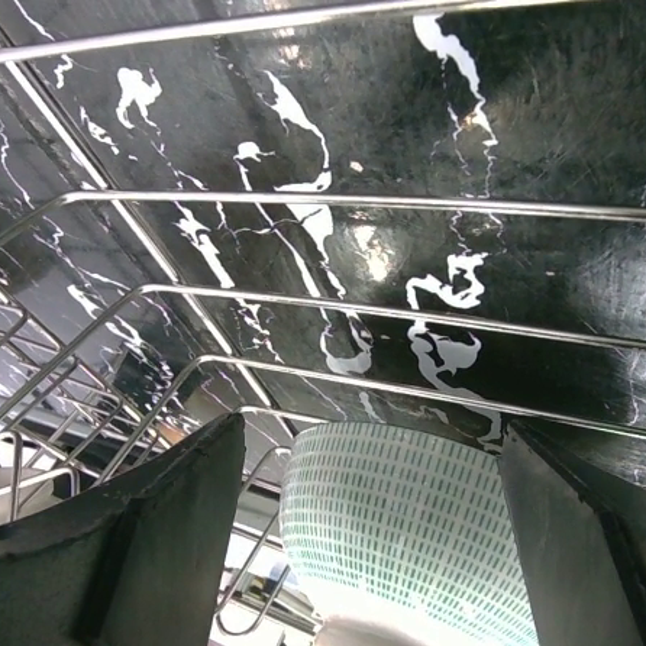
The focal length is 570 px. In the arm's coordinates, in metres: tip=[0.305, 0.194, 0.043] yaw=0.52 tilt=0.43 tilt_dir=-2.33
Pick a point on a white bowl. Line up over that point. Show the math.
White bowl: at (396, 525)
Going straight down, the gripper lands at: (418, 323)
Gap right in the picture ~ 0.015 m, ignoring height (the point only appears left of the landing spot because of the viewpoint)
Gap up in the picture ~ -0.017 m
Picture right, in the arm's axes = (cos(yaw), sin(yaw)) = (cos(0.52), sin(0.52)) = (0.868, 0.497)
Picture up, in the arm's axes = (-sin(yaw), cos(yaw)) = (-0.497, 0.868)
Move = gap right * picture right + gap up * picture up = 0.015 * (0.868, 0.497) + (-0.017) * (-0.497, 0.868) = (0.021, -0.007) m
New position = tip + move = (0.305, 0.194) + (0.021, -0.007) = (0.326, 0.187) m
Distance to move = sqrt(0.021**2 + (-0.007)**2) = 0.022 m
Lined up already (within 0.02 m)? 0.022 >= 0.02, so no
